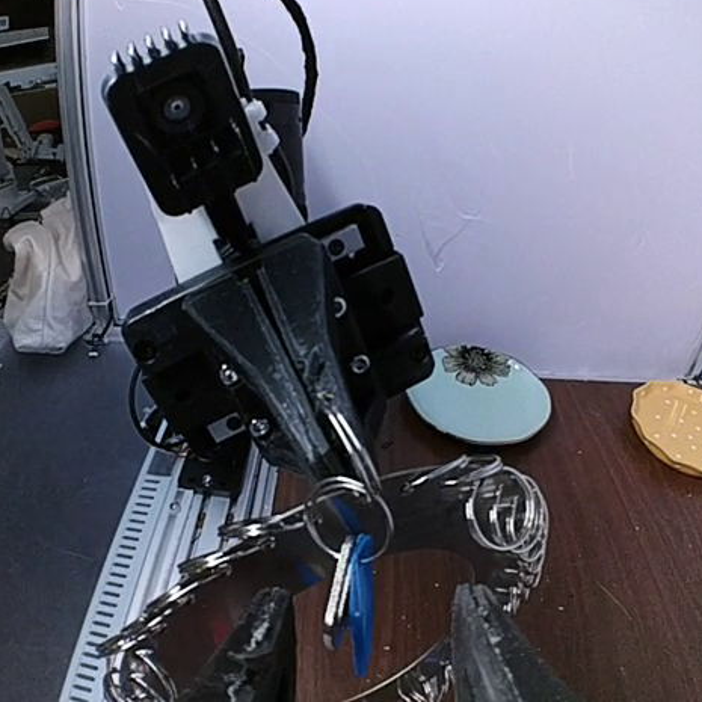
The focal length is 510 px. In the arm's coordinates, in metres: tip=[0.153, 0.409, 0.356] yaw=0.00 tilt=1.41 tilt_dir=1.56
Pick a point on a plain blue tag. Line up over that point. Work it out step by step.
Plain blue tag: pixel (361, 588)
Going straight down, the gripper lands at: (374, 610)
Gap right in the picture ~ -0.003 m
Gap up in the picture ~ 0.003 m
Picture right, in the arm's axes = (cos(yaw), sin(yaw)) = (cos(0.00), sin(0.00)) = (1.000, 0.000)
Picture up, in the arm's axes = (-sin(yaw), cos(yaw)) = (0.000, 1.000)
Move = gap right * picture right + gap up * picture up = -0.003 * (1.000, 0.000) + 0.003 * (0.000, 1.000) = (-0.003, 0.003) m
New position = tip + move = (0.153, 0.409) + (-0.003, 0.003) = (0.150, 0.412) m
Distance to move = sqrt((-0.003)**2 + 0.003**2) = 0.004 m
Lined up before the move (within 0.02 m)? 0.004 < 0.02, so yes
